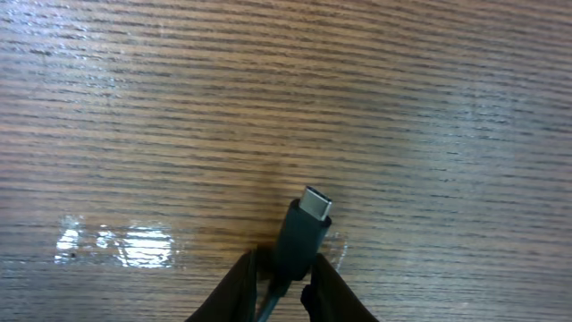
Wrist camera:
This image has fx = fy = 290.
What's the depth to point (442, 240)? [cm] approximately 10.0 centimeters
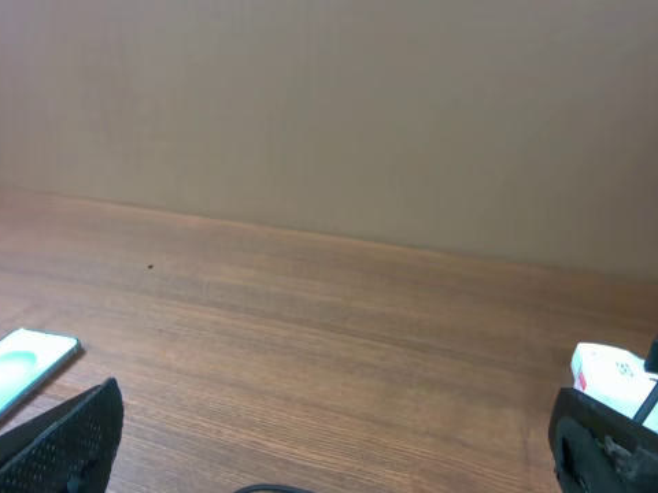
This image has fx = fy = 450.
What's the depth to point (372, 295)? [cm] approximately 50.4 centimeters
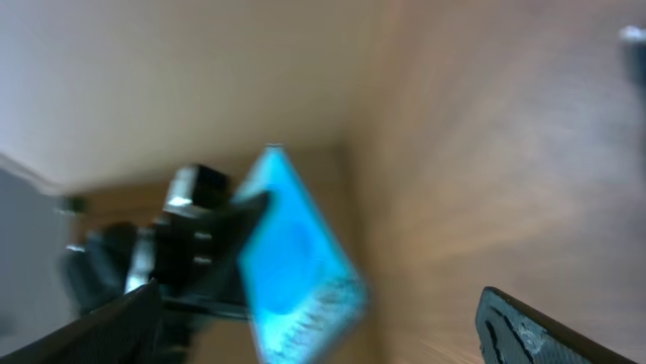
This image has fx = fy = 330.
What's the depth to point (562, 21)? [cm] approximately 23.6 centimeters
